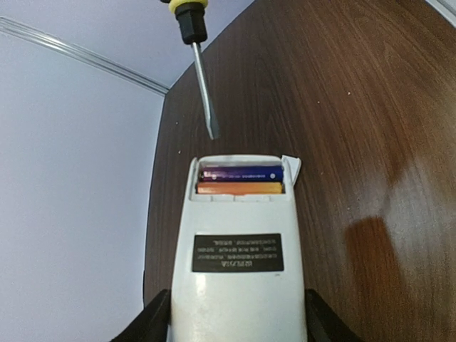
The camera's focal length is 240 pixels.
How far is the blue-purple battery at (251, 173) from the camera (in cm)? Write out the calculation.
Real size ~ 4.4 cm
Opposite edges: (200, 173), (283, 173)
Size in the image = 283 - 200 = 83 px
Depth = focal length * real size / size in the image = 240 * 4.4 / 83 = 12.7 cm
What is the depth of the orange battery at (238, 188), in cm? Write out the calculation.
Real size ~ 4.2 cm
Opposite edges: (197, 188), (281, 189)
Size in the image = sqrt((281 - 197)**2 + (189 - 188)**2) = 84 px
Depth = focal length * real size / size in the image = 240 * 4.2 / 84 = 12.0 cm
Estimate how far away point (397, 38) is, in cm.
20.1
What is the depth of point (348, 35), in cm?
25.9
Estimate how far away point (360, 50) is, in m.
0.239
